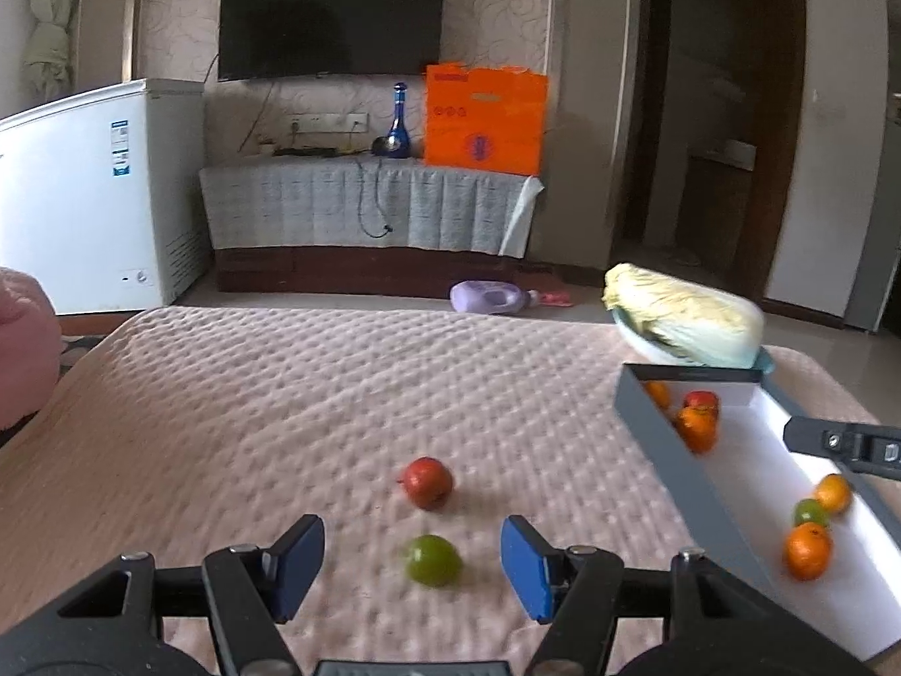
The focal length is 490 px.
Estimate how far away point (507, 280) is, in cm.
182.2
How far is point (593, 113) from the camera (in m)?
1.758
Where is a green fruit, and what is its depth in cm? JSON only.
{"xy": [432, 558], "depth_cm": 24.6}
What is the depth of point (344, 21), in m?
1.516
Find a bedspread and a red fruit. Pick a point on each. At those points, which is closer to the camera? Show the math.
Bedspread: pixel (283, 406), depth ≈ 38.4 cm
Red fruit: pixel (427, 482), depth ≈ 29.2 cm
Depths: 29.2 < 38.4
Answer: red fruit
